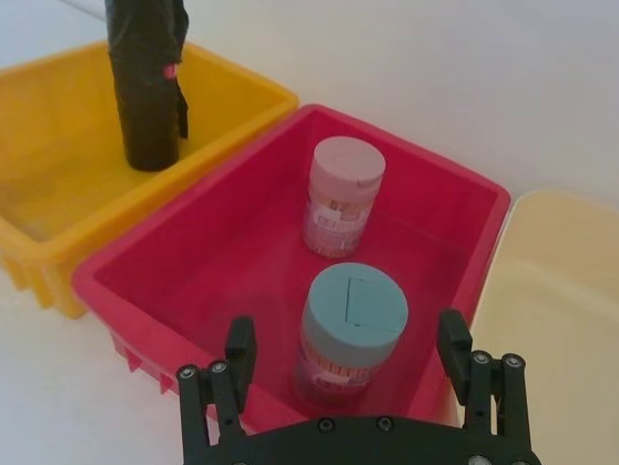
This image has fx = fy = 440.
Tell me which of the point at (x=21, y=387) and the point at (x=155, y=100) sits nearer to the lens. Checking the point at (x=21, y=387) against the point at (x=155, y=100), the one with less depth is the point at (x=21, y=387).
what is distance of the point at (x=401, y=403) to the camera
Answer in centimeters. Looking through the camera, the point at (x=401, y=403) is about 27.0 centimeters away.
From this vantage point, how far off is the point at (x=478, y=246) (centimeters)? The depth of the point at (x=478, y=246) is 27.2 centimeters.
The point at (x=460, y=61) vs the point at (x=102, y=349): is the first one nearer the camera? Yes or no? No
At what distance from the camera does the point at (x=165, y=17) appear (centimeters)? The z-distance from the camera to the point at (x=165, y=17) is 29.2 centimeters.
